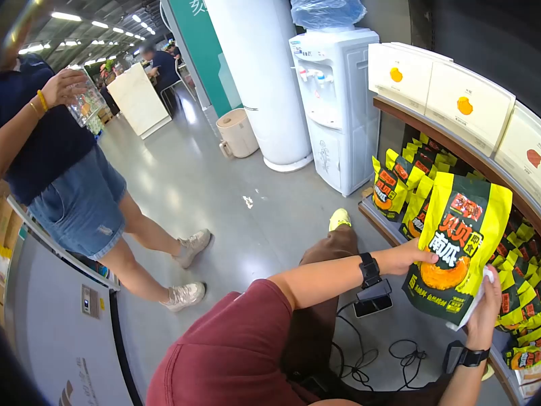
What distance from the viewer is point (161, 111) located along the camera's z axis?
2253 millimetres

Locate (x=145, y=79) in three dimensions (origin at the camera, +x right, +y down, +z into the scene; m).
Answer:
(-1.582, -1.468, 1.868)

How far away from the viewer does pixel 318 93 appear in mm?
760

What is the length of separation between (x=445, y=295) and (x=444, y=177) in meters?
0.223

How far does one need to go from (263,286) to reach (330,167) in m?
0.792

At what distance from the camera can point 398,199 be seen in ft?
2.169

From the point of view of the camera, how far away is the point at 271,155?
1256mm

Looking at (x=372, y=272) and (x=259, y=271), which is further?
(x=259, y=271)

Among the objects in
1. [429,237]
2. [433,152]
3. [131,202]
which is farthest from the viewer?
[131,202]

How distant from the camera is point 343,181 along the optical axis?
971 mm

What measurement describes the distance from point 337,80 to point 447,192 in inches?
20.10

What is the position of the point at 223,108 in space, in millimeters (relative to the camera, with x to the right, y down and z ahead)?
(-383, -737, 1498)

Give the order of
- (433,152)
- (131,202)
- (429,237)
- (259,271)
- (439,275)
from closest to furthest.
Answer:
(439,275), (429,237), (433,152), (131,202), (259,271)

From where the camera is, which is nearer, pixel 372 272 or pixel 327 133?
pixel 372 272

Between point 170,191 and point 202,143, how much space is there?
23.86 inches

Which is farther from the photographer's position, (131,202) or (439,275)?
(131,202)

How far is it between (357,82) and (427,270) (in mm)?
631

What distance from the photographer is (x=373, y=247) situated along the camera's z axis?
841 millimetres

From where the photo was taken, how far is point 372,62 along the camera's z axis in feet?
1.367

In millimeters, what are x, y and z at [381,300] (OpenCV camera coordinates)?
(441, 406, 694)

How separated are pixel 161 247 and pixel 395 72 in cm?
109.6

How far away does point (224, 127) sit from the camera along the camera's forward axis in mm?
1351

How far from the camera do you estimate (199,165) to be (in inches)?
69.14
